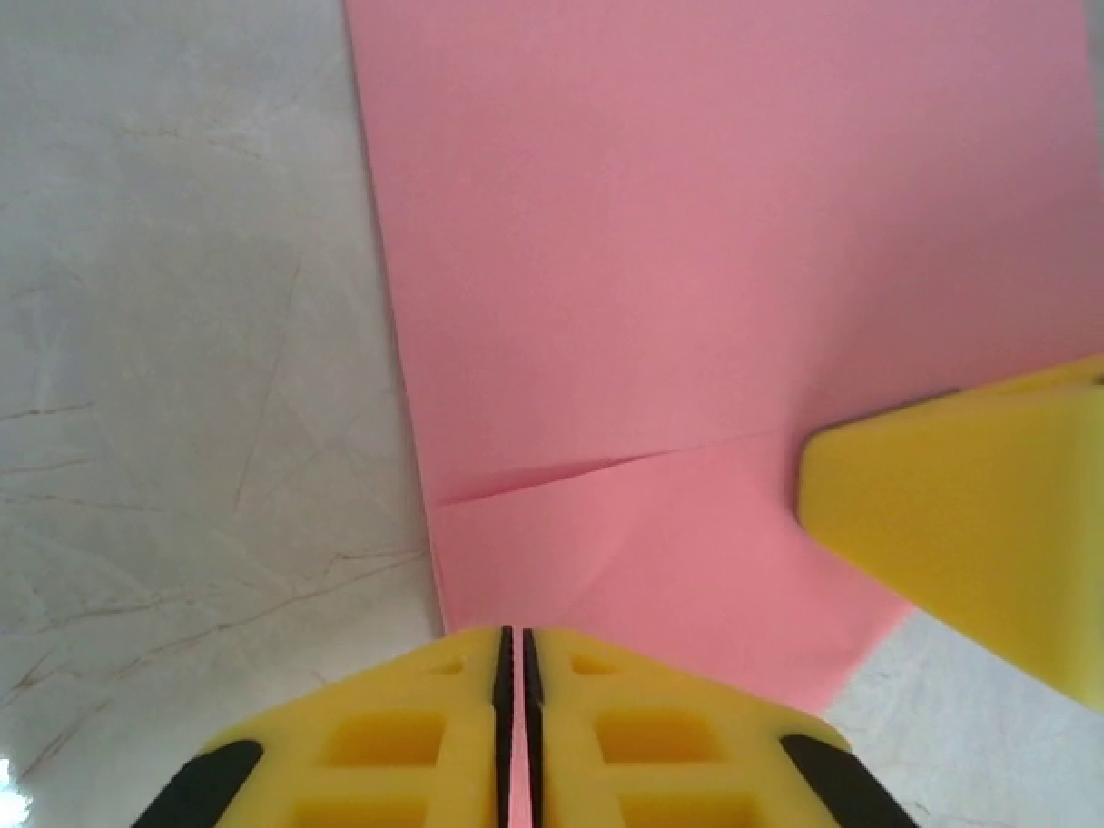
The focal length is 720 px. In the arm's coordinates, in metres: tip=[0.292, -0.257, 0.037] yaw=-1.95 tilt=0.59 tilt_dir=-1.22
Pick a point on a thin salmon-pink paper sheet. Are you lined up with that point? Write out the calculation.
Thin salmon-pink paper sheet: at (710, 209)
Spot straight below the gripper: (464, 617)
Gap right in the image ≈ 0.045 m
Gap up in the image ≈ 0.065 m
Image right, in the arm's axes = (cos(yaw), sin(yaw)) = (cos(-1.95), sin(-1.95)) = (-0.370, -0.929)
Image up, in the arm's axes = (-sin(yaw), cos(yaw)) = (0.929, -0.370)
Move = gap right × image right + gap up × image up = 0.045 × (-0.370, -0.929) + 0.065 × (0.929, -0.370) = (0.044, -0.066) m
New position = tip + move = (0.292, -0.257) + (0.044, -0.066) = (0.336, -0.323) m
Distance to move = √(0.044² + (-0.066)²) = 0.079 m
Lined up (within 0.02 m)? 0.079 ≥ 0.02, so no
